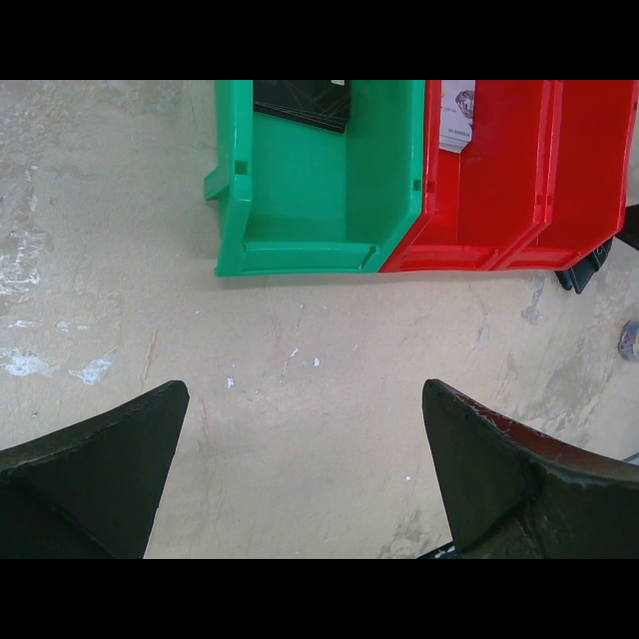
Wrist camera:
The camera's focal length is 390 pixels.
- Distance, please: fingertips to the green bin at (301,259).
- ~0.127 m.
